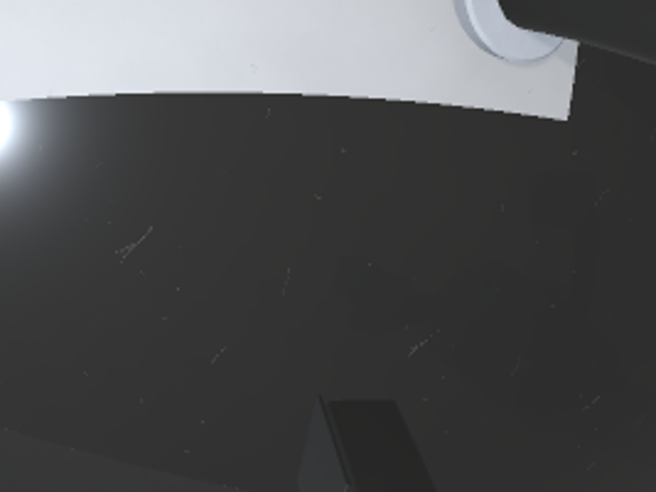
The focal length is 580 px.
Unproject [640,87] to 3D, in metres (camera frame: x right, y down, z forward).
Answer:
(0.262, -0.131, 0.430)

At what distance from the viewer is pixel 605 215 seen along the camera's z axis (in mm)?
470

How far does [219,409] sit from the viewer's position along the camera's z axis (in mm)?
449

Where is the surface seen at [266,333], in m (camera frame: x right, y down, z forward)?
(-0.045, 0.065, 0.429)

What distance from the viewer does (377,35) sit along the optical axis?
36.0 centimetres

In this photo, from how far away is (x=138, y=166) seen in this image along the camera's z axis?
35.3 centimetres

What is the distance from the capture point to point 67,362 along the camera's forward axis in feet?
1.298

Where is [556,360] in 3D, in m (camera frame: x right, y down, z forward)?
(0.222, 0.099, 0.525)

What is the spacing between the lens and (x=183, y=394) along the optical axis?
17.08 inches

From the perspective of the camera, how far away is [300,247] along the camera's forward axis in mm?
408

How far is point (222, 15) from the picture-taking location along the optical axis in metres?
0.330

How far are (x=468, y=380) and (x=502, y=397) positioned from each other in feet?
0.168

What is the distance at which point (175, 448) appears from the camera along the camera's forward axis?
1.494 ft
